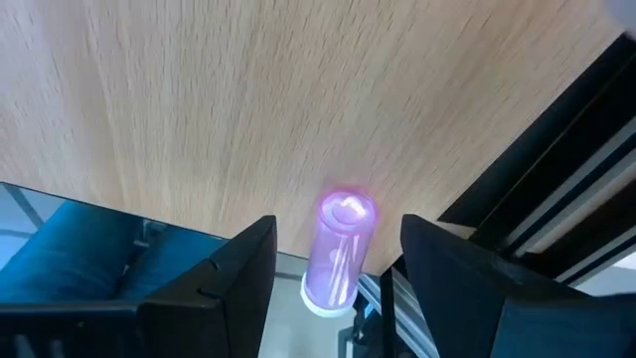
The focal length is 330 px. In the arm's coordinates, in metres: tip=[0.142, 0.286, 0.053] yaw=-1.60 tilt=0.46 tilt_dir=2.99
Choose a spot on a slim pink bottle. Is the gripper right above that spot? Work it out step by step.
Slim pink bottle: pixel (348, 217)
Spot straight below the gripper: (348, 194)
Offset right in the picture ≈ 0.001 m
Offset up in the picture ≈ -0.011 m
Picture right, in the arm's axes = (cos(yaw), sin(yaw)) = (cos(-1.60), sin(-1.60)) = (-0.029, -1.000)
Picture up, in the arm's axes = (-sin(yaw), cos(yaw)) = (1.000, -0.029)
Move = offset right × picture right + offset up × picture up = 0.001 × (-0.029, -1.000) + (-0.011) × (1.000, -0.029) = (-0.011, -0.001) m
Goal = tip + move = (0.142, 0.286) + (-0.011, -0.001) = (0.131, 0.285) m
Length of the move = √((-0.011)² + (-0.001)²) = 0.011 m
Lined up (within 0.02 m)? 0.011 < 0.02, so yes
